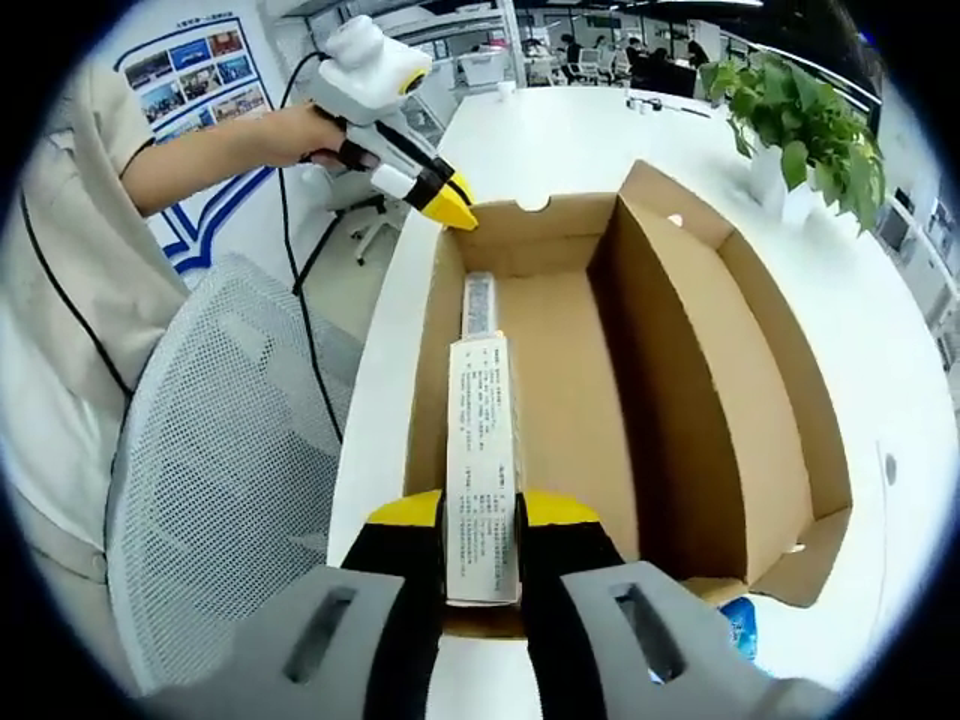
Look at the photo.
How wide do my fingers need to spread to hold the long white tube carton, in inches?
about 1.1 inches
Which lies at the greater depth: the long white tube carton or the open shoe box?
the open shoe box
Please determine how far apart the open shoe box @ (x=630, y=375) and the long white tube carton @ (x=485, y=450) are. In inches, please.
about 6.2 inches
